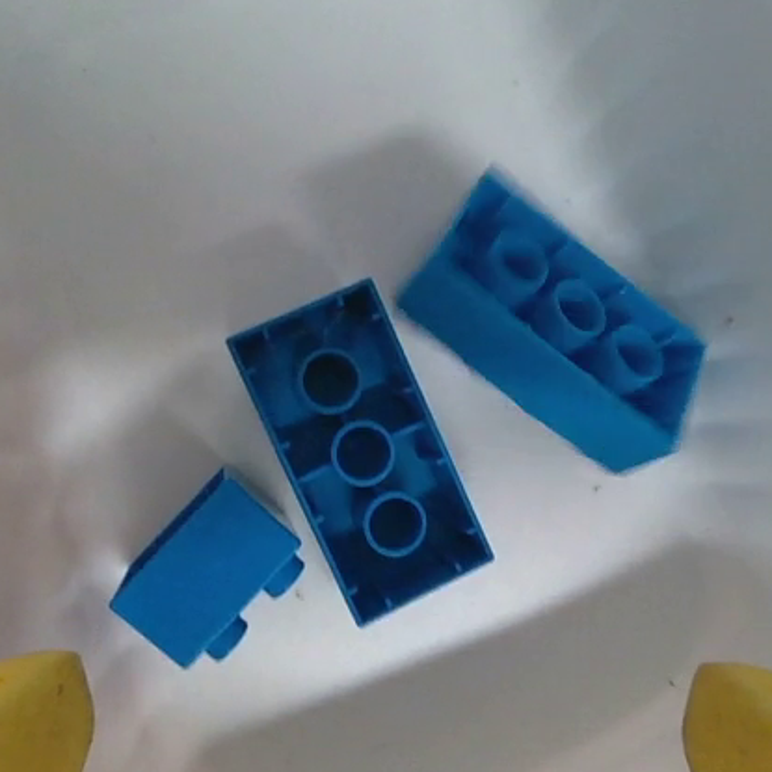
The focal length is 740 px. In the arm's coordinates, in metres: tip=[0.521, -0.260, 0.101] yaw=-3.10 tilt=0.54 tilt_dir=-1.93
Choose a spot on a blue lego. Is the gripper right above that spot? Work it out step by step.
Blue lego: at (328, 374)
Spot straight below the gripper: (313, 590)
Gap right in the image ≈ 0.000 m
Gap up in the image ≈ 0.046 m
Image right, in the arm's axes = (cos(yaw), sin(yaw)) = (cos(-3.10), sin(-3.10)) = (-0.999, -0.042)
Image up, in the arm's axes = (-sin(yaw), cos(yaw)) = (0.042, -0.999)
Move = gap right × image right + gap up × image up = 0.000 × (-0.999, -0.042) + 0.046 × (0.042, -0.999) = (0.002, -0.046) m
Goal = tip + move = (0.521, -0.260) + (0.002, -0.046) = (0.523, -0.306) m
Distance to move = √(0.002² + (-0.046)²) = 0.046 m
Lined up (within 0.02 m)? 0.046 ≥ 0.02, so no
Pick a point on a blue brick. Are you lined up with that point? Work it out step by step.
Blue brick: at (224, 551)
Spot straight below the gripper: (313, 590)
Gap right in the image ≈ -0.019 m
Gap up in the image ≈ 0.013 m
Image right, in the arm's axes = (cos(yaw), sin(yaw)) = (cos(-3.10), sin(-3.10)) = (-0.999, -0.042)
Image up, in the arm's axes = (-sin(yaw), cos(yaw)) = (0.042, -0.999)
Move = gap right × image right + gap up × image up = -0.019 × (-0.999, -0.042) + 0.013 × (0.042, -0.999) = (0.020, -0.012) m
Goal = tip + move = (0.521, -0.260) + (0.020, -0.012) = (0.541, -0.272) m
Distance to move = √(0.020² + (-0.012)²) = 0.023 m
Lined up (within 0.02 m)? 0.023 ≥ 0.02, so no
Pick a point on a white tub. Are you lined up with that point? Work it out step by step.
White tub: at (71, 177)
Spot straight below the gripper: (313, 590)
Gap right in the image ≈ -0.051 m
Gap up in the image ≈ 0.087 m
Image right, in the arm's axes = (cos(yaw), sin(yaw)) = (cos(-3.10), sin(-3.10)) = (-0.999, -0.042)
Image up, in the arm's axes = (-sin(yaw), cos(yaw)) = (0.042, -0.999)
Move = gap right × image right + gap up × image up = -0.051 × (-0.999, -0.042) + 0.087 × (0.042, -0.999) = (0.055, -0.085) m
Goal = tip + move = (0.521, -0.260) + (0.055, -0.085) = (0.576, -0.345) m
Distance to move = √(0.055² + (-0.085)²) = 0.101 m
Lined up (within 0.02 m)? 0.101 ≥ 0.02, so no
